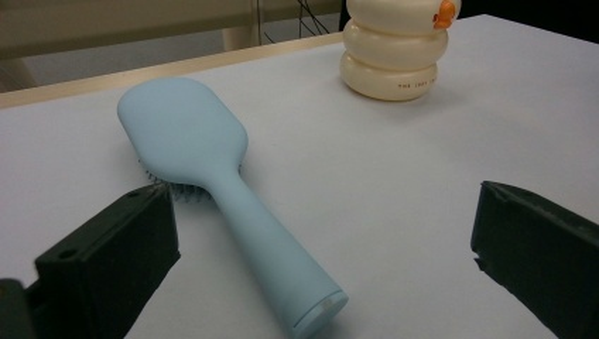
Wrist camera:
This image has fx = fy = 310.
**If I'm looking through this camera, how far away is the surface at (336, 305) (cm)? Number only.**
13.3

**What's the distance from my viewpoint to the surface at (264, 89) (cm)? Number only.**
33.2

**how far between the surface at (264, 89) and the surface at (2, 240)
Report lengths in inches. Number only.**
9.5

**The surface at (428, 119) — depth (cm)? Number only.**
29.5

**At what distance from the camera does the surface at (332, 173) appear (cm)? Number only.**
23.2

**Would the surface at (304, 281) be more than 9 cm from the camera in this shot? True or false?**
True.

